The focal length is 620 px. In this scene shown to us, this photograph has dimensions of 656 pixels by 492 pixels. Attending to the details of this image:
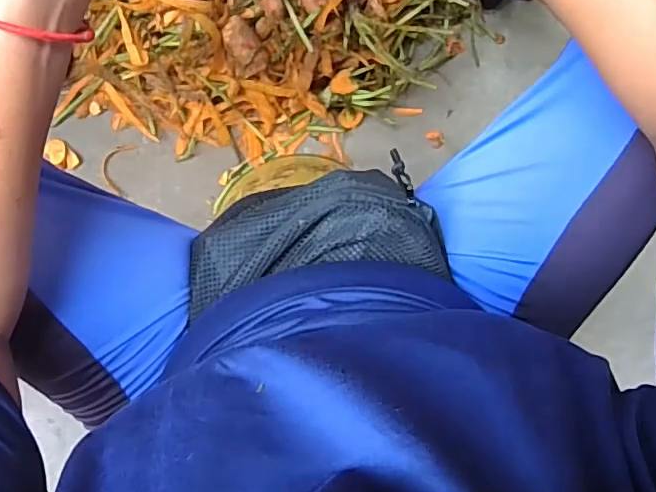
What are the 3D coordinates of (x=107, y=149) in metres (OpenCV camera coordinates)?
(-0.304, -0.132, 0.806)

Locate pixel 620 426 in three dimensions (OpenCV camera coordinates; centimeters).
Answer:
(10.7, 6.6, 19.7)

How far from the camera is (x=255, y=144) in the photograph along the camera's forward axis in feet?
2.734

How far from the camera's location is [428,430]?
214mm

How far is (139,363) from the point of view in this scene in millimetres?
422

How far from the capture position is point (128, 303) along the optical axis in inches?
16.57

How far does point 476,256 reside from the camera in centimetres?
45.5

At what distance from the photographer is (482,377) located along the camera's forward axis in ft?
0.787

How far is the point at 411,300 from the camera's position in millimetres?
383

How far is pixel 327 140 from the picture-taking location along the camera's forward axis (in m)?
0.842

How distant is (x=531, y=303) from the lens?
443 mm
